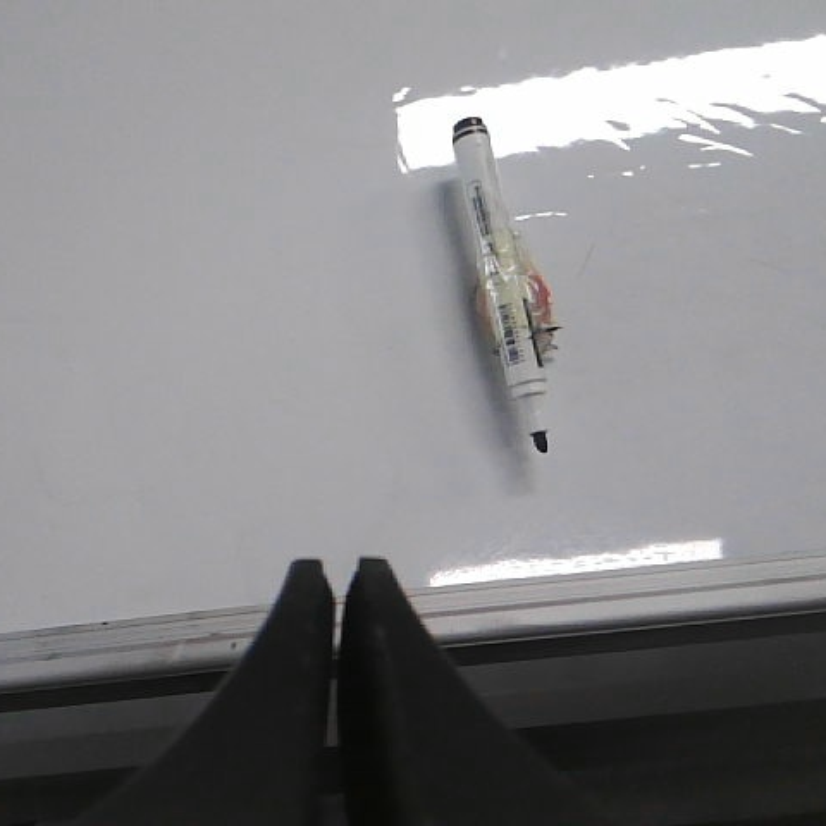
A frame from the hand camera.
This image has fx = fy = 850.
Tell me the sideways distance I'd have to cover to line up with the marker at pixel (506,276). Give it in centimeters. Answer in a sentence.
Lining my fingers up with the marker at pixel (506,276) takes a sideways move of 6.7 centimeters right.
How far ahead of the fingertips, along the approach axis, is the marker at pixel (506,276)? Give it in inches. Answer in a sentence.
In the pointing direction, the distance still to close between the jaws and the marker at pixel (506,276) is 8.6 inches.
